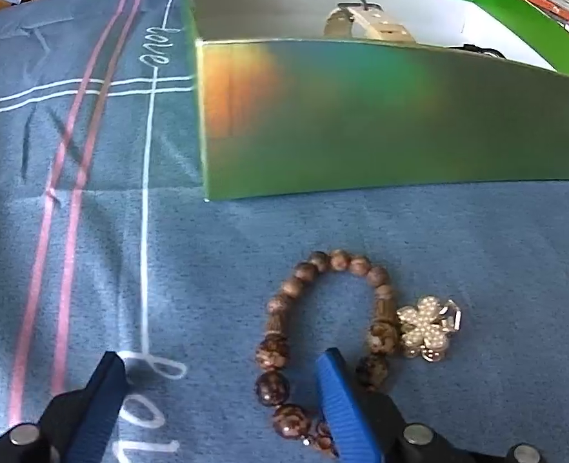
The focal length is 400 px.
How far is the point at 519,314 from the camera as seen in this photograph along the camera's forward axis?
0.15 metres

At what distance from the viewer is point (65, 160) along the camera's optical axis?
0.17 m

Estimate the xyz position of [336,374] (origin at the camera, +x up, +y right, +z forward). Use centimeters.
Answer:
(-3.9, 1.5, 10.4)

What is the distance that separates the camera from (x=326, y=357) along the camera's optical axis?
0.372 ft

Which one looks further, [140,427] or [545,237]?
[545,237]

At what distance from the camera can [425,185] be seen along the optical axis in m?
0.19

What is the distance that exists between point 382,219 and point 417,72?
0.215 feet

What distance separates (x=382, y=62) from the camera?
12.3cm

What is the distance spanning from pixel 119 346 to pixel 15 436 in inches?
2.40

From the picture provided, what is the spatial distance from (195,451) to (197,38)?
4.87 inches

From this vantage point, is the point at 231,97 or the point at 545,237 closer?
the point at 231,97

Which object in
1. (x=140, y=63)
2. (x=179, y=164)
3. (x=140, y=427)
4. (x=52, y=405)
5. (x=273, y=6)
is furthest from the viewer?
(x=273, y=6)

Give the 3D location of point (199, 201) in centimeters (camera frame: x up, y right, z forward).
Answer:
(1.3, -3.6, 16.4)

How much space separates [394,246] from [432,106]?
2.32 inches

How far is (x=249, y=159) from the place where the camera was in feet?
0.48

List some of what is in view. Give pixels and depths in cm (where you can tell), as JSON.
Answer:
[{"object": "wooden bead bracelet", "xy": [322, 343]}, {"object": "pearl flower brooch", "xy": [429, 329], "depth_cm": 12.7}]

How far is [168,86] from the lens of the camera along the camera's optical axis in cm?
21.7

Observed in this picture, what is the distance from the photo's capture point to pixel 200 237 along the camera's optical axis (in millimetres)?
153
